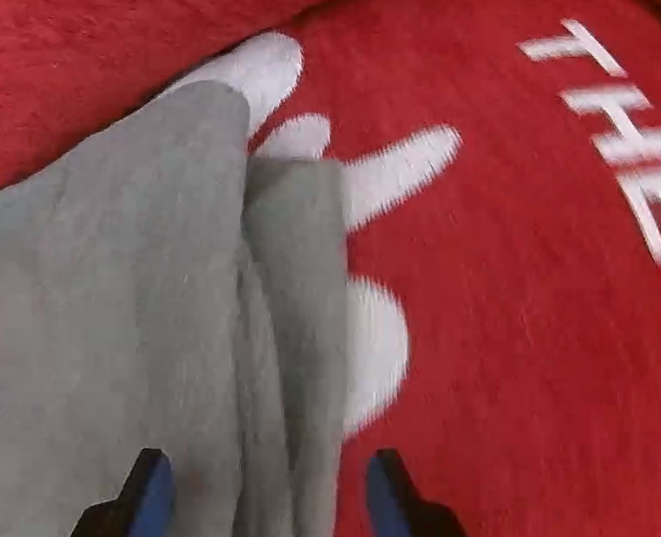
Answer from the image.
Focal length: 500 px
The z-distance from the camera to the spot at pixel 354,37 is 0.198 m.
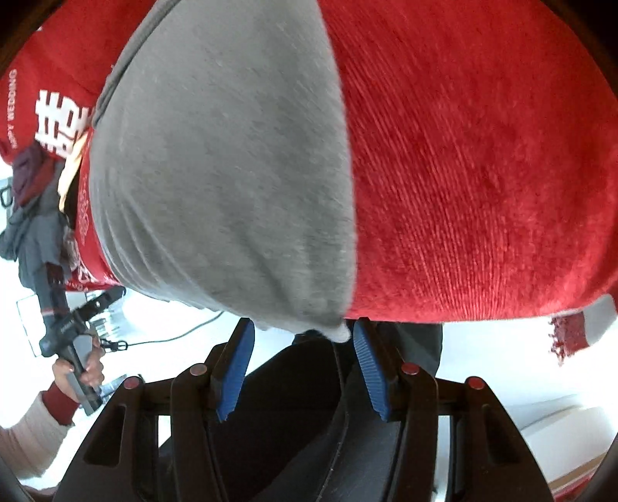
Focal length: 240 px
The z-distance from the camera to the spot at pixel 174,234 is 0.116 m.
